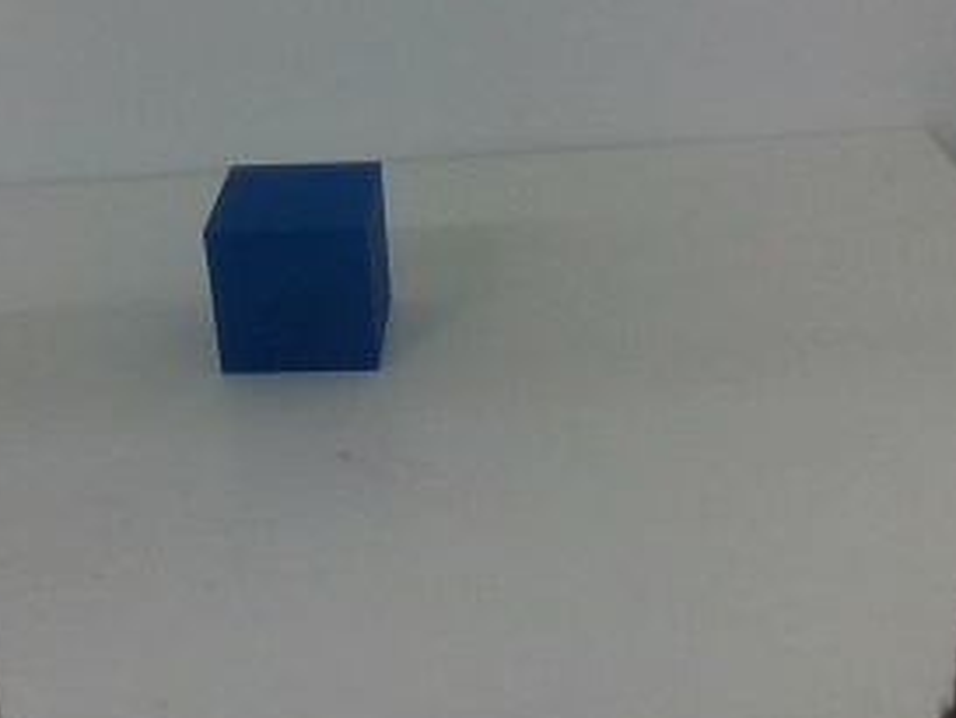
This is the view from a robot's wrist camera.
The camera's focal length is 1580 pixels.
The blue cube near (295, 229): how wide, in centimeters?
5.4 centimeters

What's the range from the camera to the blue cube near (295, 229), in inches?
18.4 inches

